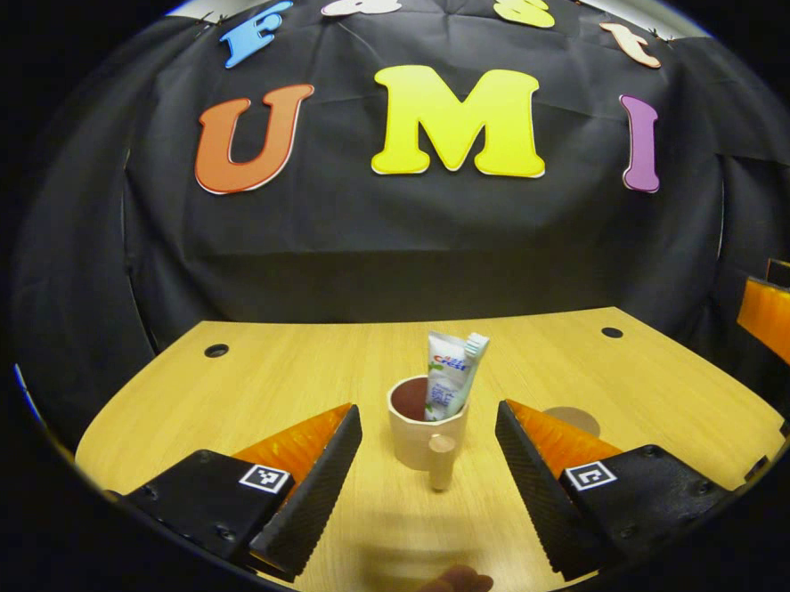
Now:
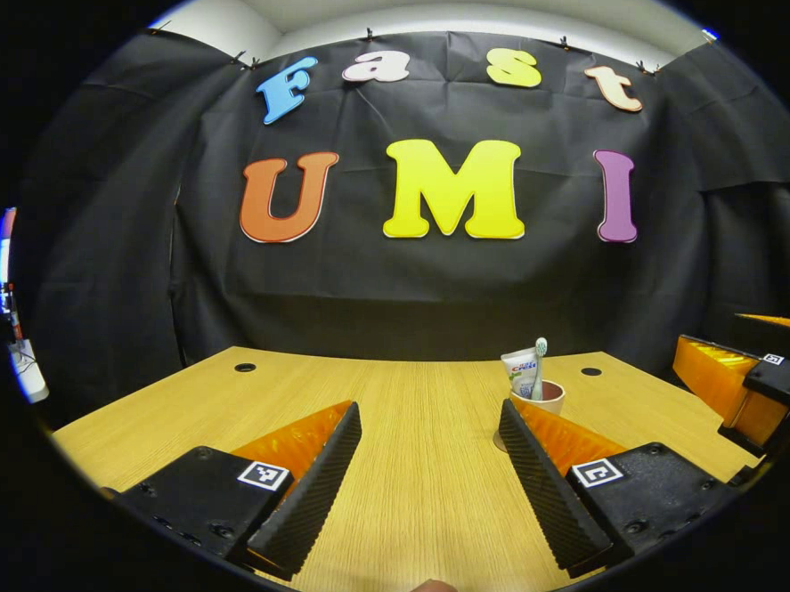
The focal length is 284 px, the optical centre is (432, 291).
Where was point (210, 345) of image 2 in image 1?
[177, 321]
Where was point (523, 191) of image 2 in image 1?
[541, 127]
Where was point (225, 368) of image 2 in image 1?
[195, 353]
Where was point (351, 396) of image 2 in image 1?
[347, 382]
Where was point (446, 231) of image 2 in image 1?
[451, 165]
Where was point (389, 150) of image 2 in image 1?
[378, 77]
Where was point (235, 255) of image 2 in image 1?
[192, 214]
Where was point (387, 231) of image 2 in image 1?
[377, 166]
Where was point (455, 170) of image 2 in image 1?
[461, 98]
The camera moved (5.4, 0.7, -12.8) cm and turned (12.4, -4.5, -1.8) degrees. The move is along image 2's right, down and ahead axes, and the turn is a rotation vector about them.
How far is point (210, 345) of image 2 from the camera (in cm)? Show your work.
Match in image 1: (177, 321)
Lens distortion: too large to triangulate
Depth by eye ≈ 68.6 cm
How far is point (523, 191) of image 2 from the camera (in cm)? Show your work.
Match in image 1: (541, 127)
Lens distortion: too large to triangulate
Depth by eye ≈ 67.1 cm
